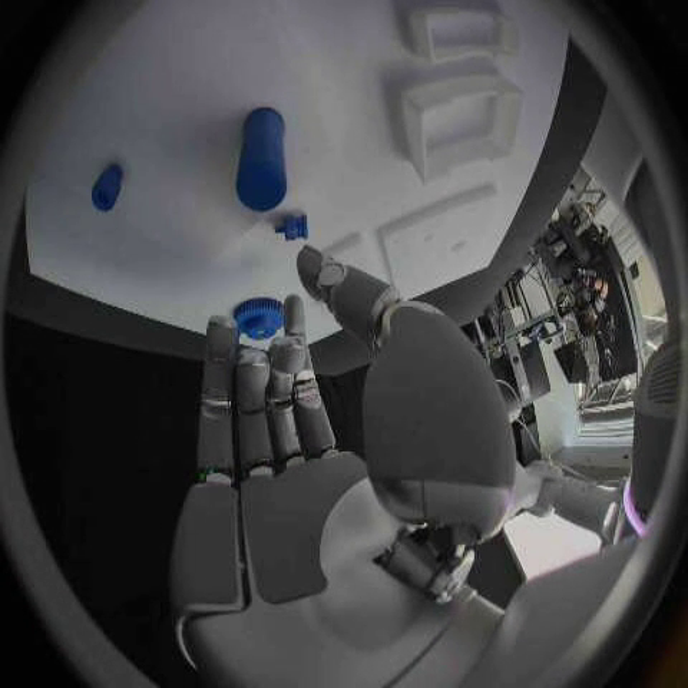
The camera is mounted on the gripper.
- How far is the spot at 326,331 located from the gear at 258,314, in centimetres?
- approx. 15.3 centimetres
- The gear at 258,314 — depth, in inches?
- approx. 7.5 inches
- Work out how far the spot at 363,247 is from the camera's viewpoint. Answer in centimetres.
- approx. 16.3 centimetres
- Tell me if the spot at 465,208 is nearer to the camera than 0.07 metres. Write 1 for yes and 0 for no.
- 0
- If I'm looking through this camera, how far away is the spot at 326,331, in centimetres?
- approx. 33.1 centimetres
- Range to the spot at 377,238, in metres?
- approx. 0.158 metres
